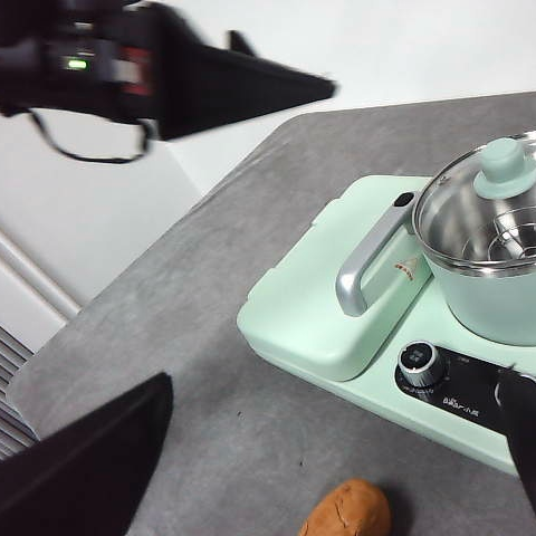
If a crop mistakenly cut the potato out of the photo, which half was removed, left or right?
right
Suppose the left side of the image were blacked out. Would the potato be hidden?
no
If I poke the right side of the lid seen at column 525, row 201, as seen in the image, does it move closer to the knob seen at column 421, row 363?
yes
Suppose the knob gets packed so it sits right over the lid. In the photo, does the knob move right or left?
right
